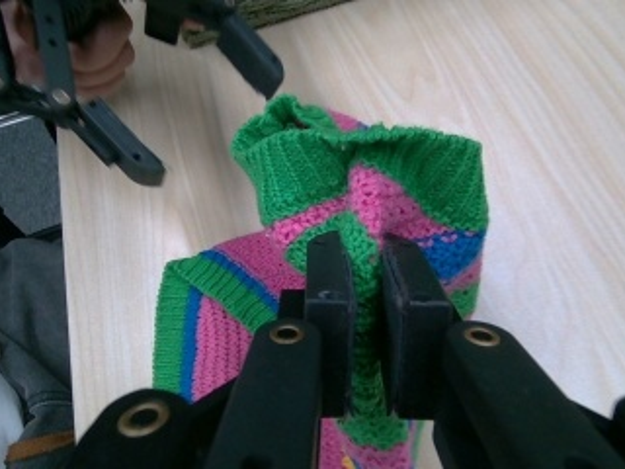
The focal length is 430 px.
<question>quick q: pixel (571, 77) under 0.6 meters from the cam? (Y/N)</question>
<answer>Y</answer>
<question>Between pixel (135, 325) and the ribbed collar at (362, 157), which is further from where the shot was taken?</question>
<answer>Pixel (135, 325)</answer>
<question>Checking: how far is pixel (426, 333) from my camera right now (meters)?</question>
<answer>0.073 meters</answer>
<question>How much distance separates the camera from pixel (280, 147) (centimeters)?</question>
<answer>10.5 centimeters</answer>
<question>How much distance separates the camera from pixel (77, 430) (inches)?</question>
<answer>8.5 inches</answer>
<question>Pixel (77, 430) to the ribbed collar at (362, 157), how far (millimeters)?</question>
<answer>214 millimeters</answer>
